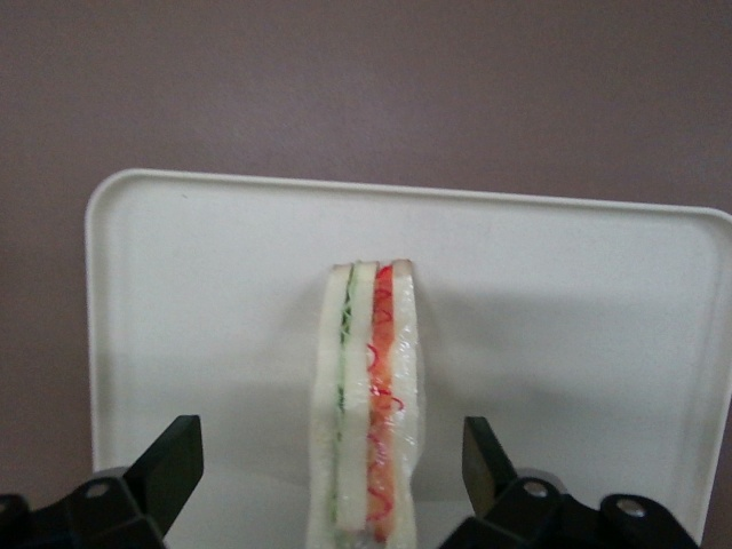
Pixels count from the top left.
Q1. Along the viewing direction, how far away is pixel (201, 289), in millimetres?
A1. Pixel (201, 289) appears at a camera distance of 264 mm.

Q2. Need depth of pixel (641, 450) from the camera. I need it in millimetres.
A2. Measured from the camera, pixel (641, 450) is 266 mm away.

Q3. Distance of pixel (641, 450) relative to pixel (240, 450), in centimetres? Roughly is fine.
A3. In the real scene, pixel (240, 450) and pixel (641, 450) are separated by 25 cm, point to point.

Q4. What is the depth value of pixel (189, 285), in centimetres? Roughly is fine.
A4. The range from the camera to pixel (189, 285) is 26 cm.

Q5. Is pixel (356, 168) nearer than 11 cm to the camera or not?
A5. No.

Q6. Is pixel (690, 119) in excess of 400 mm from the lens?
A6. No.

